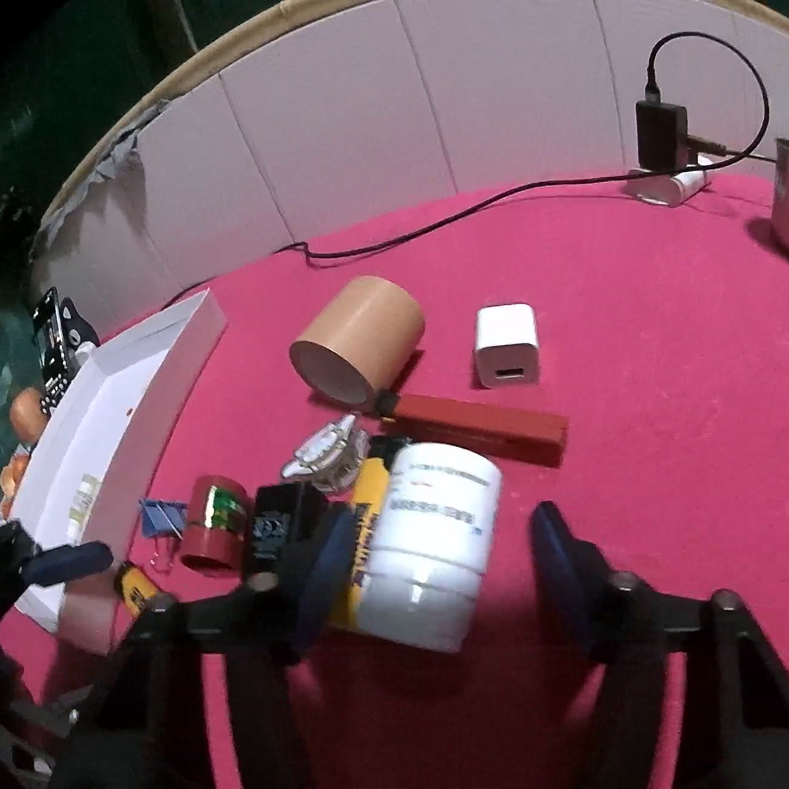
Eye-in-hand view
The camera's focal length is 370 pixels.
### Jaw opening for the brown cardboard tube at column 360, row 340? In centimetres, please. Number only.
4.6

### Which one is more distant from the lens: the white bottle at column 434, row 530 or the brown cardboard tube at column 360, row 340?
brown cardboard tube

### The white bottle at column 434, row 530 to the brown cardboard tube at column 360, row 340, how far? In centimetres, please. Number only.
8.9

